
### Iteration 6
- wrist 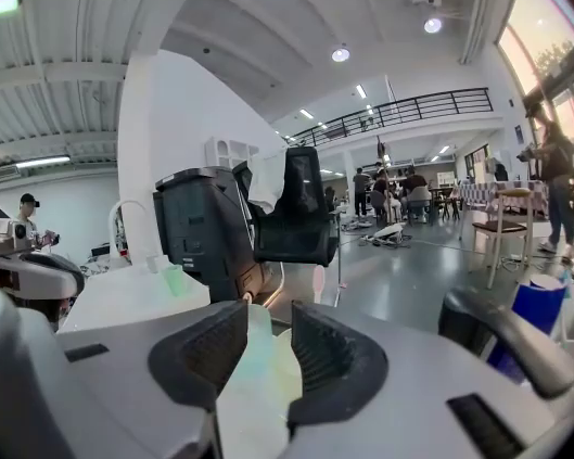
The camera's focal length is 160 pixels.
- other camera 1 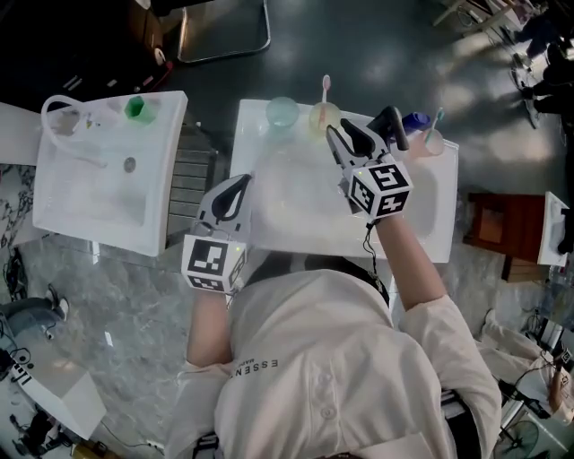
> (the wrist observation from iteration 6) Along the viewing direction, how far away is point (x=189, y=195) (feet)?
~3.1 ft

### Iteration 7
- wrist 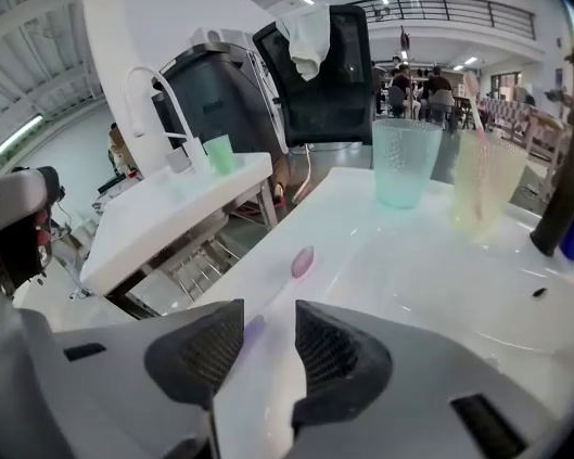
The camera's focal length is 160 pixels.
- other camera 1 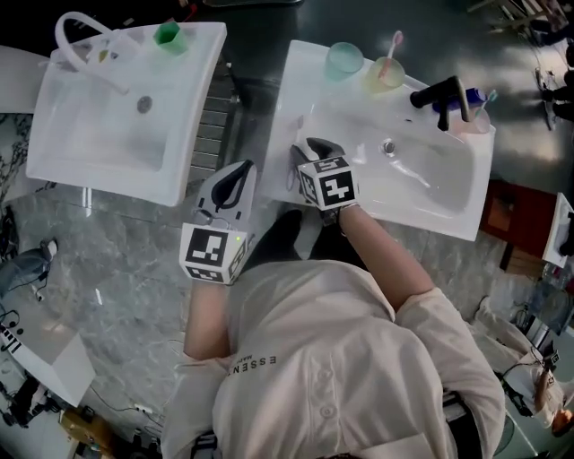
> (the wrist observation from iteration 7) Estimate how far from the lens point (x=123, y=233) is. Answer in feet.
~0.9 ft
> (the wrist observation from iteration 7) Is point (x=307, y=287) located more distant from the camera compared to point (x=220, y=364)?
yes
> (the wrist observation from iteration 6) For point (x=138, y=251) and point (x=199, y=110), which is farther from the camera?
point (x=199, y=110)
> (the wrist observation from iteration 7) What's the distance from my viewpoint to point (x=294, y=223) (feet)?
~0.7 ft
